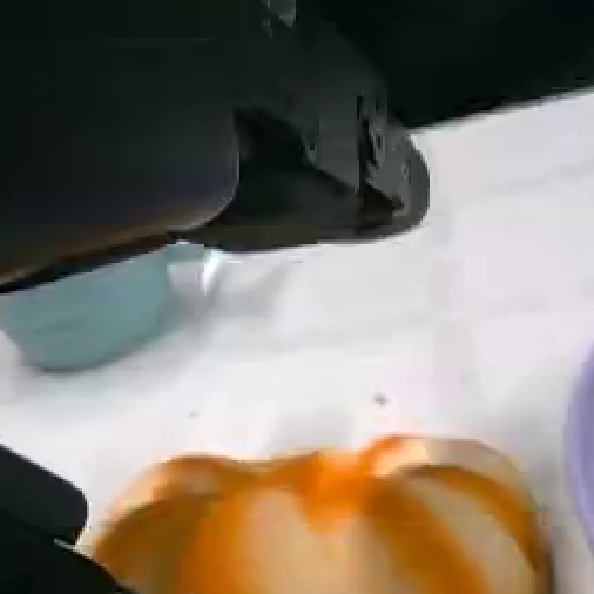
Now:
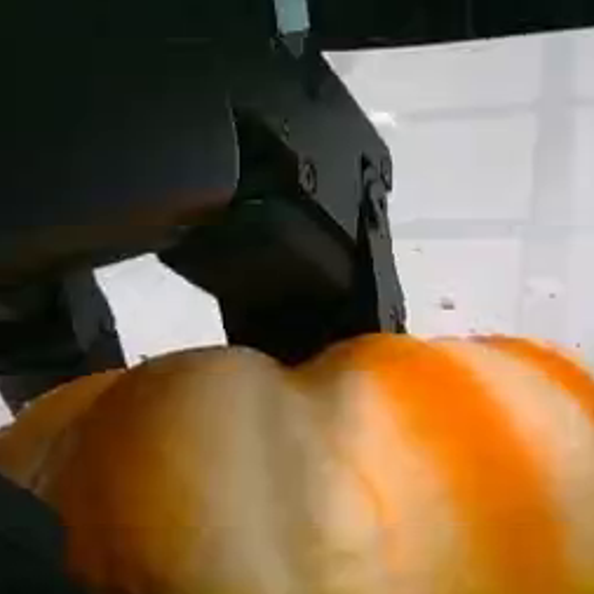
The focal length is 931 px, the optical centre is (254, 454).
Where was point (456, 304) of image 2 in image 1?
[388, 397]
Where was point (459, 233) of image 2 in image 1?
[379, 333]
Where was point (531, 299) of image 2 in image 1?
[449, 383]
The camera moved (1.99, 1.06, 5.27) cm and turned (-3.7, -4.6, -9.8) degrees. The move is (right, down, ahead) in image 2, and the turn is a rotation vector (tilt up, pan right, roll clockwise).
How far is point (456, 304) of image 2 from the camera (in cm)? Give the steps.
Same point in image 1: (388, 397)
Lens distortion: small
Without the rotation = (388, 397) rotated by (3.7, 4.6, 9.8) degrees = (479, 366)
Disparity in y = 366 − 304 = 62 px
Pixels from centre = 366 − 454 = -88 px
Depth = (focal length × move down − pixels from centre × move ahead) ÷ disparity = (931 × 1.06 − (-88) × 5.27) ÷ 62 = (986.86 − (-463.76)) ÷ 62 = 1450.62 ÷ 62 = 23.4 cm
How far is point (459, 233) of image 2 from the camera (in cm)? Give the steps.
Same point in image 1: (379, 333)
Lens distortion: small
Without the rotation = (379, 333) rotated by (3.7, 4.6, 9.8) degrees = (482, 299)
Disparity in y = 299 − 233 = 66 px
Pixels from centre = 299 − 454 = -155 px
Depth = (focal length × move down − pixels from centre × move ahead) ÷ disparity = (931 × 1.06 − (-155) × 5.27) ÷ 66 = (986.86 − (-816.85)) ÷ 66 = 1803.71 ÷ 66 = 27.3 cm
